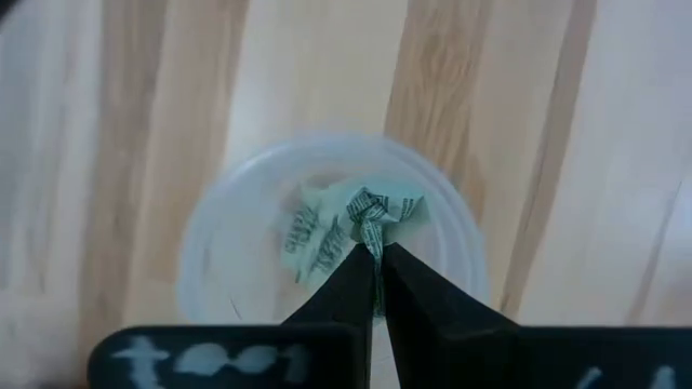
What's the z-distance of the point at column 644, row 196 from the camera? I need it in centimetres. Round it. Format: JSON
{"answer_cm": 20}
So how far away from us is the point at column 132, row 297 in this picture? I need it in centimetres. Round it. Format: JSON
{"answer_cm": 20}
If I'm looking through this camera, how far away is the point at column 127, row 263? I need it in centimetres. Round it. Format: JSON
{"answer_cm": 20}
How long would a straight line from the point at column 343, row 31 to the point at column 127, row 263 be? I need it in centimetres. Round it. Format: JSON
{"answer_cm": 18}
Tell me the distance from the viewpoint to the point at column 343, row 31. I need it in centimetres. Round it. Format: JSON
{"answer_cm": 19}
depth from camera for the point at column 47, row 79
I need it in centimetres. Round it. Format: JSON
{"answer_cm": 19}
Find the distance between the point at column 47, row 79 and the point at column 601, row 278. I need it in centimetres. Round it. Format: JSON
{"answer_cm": 33}
